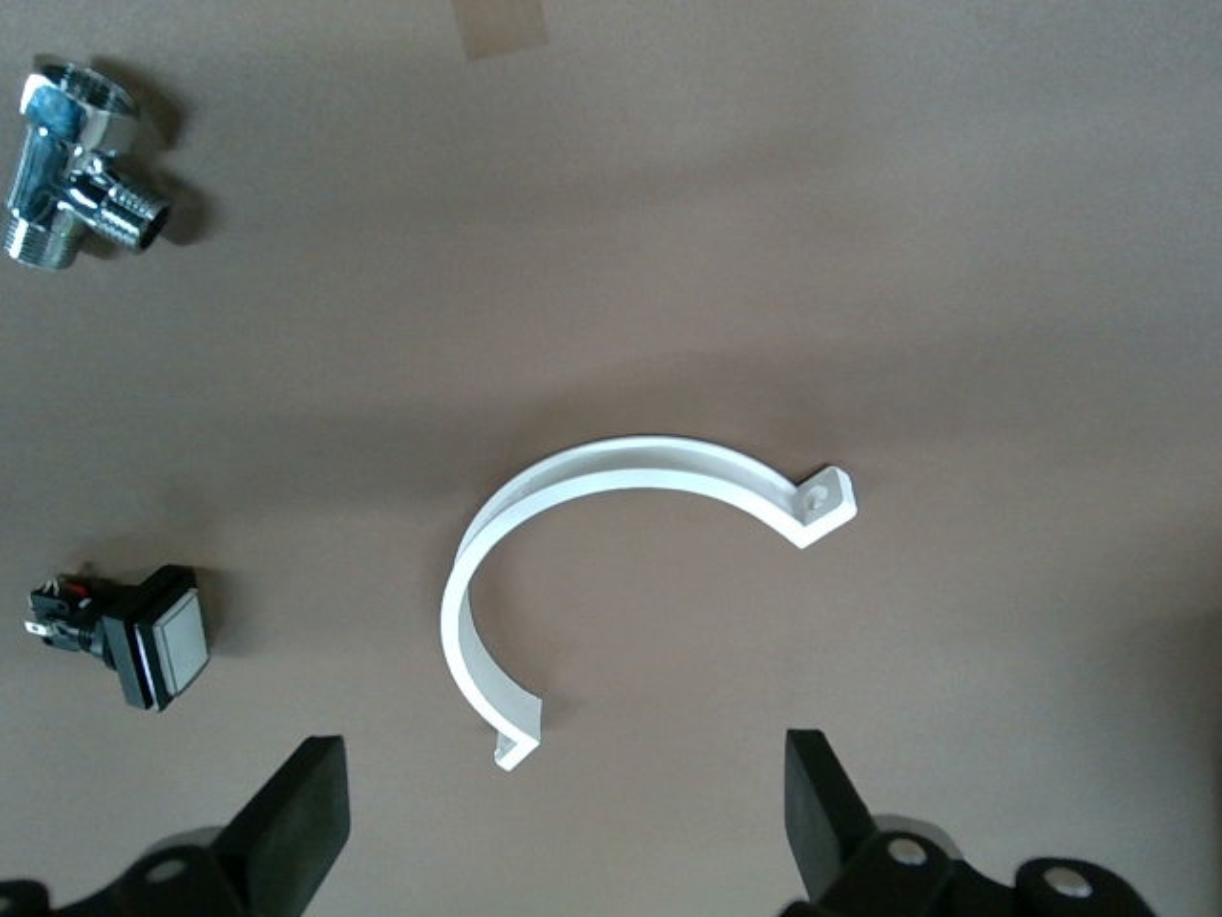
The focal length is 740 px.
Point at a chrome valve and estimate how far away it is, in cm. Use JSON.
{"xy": [73, 161], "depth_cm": 20.4}
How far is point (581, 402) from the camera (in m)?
0.261
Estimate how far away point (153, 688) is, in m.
0.291
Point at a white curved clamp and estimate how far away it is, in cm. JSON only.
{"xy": [613, 469], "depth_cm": 25.6}
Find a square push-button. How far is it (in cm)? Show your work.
Pixel: (142, 637)
Edges: (58, 648), (204, 634)
Span in the image = sqrt((204 - 58)^2 + (648 - 634)^2) = 147 px
Real span ≈ 5.7 cm
Distance = focal length * real span / span in the image = 740 * 5.7 / 147 = 28.7 cm
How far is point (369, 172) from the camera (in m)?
0.221
